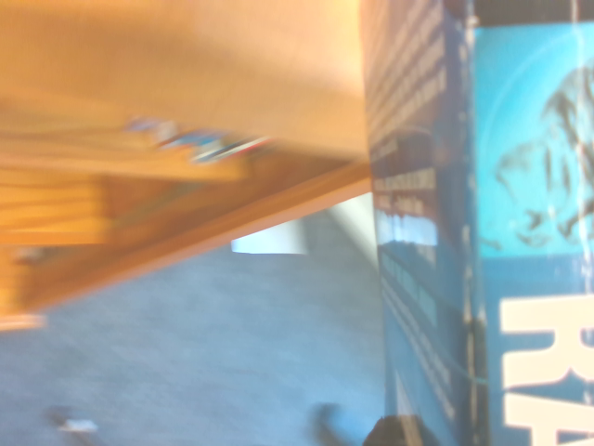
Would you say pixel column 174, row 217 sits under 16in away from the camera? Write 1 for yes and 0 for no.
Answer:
0
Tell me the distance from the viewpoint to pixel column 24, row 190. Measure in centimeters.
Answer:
78.8
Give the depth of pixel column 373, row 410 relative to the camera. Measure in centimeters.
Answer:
208.4
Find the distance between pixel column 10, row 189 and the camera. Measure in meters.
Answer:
0.774
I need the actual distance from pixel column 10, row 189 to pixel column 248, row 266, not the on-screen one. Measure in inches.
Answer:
42.2
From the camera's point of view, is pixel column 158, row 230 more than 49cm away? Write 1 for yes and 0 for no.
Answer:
1
